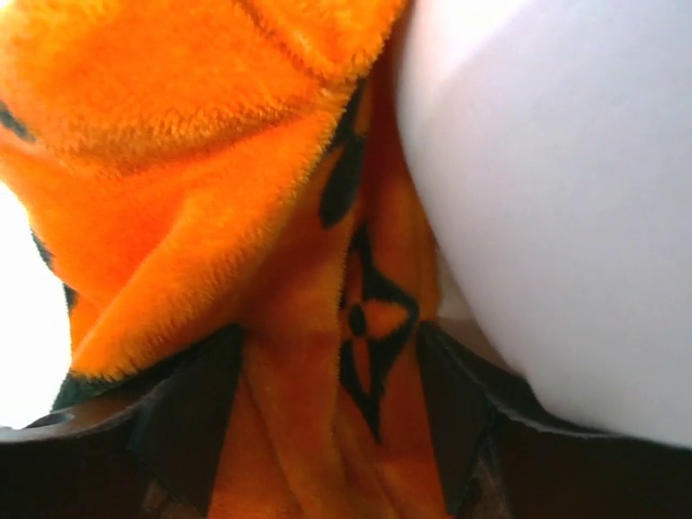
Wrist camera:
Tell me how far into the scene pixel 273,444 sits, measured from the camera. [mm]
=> 121mm
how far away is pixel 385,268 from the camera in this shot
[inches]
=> 4.8in
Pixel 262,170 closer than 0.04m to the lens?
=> no
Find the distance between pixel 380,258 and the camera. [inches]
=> 4.8in
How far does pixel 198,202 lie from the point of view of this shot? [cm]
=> 8.9cm
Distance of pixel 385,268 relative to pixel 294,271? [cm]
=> 2.7cm
